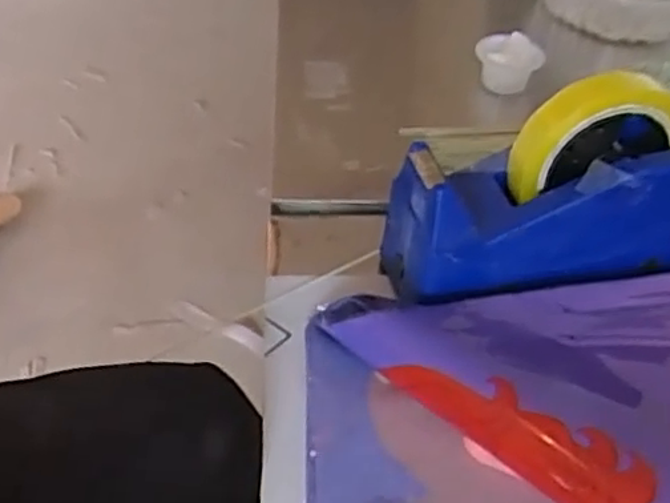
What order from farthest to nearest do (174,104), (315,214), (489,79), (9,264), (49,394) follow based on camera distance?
(174,104)
(9,264)
(489,79)
(315,214)
(49,394)

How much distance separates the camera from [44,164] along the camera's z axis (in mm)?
1251

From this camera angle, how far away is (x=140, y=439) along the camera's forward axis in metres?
0.374

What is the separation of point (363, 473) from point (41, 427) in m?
0.154

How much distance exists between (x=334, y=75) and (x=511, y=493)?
373 mm

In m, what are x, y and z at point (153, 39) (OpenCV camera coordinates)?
(-0.409, -0.478, 1.818)

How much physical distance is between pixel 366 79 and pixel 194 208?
0.631 m

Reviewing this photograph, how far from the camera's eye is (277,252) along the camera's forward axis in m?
0.506

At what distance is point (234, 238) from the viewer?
1.200 meters

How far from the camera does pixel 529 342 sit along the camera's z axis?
0.425 metres

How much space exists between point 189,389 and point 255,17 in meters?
1.392

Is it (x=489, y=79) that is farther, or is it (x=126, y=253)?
(x=126, y=253)

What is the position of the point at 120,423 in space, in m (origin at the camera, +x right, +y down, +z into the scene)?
(-0.100, 0.080, 0.377)

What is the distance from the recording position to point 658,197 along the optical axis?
44.2cm

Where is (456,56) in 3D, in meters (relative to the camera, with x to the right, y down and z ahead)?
(0.242, -0.387, 1.586)

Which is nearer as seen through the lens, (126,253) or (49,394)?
(49,394)

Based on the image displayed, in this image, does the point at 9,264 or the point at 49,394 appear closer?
the point at 49,394

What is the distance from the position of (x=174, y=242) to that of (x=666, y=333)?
34.17 inches

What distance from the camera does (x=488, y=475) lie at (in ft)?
1.301

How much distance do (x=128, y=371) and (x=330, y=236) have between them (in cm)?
18.1

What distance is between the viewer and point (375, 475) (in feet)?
1.302

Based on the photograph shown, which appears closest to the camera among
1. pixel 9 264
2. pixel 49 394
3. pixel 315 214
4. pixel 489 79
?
pixel 49 394

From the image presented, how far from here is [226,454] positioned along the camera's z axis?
1.236 ft
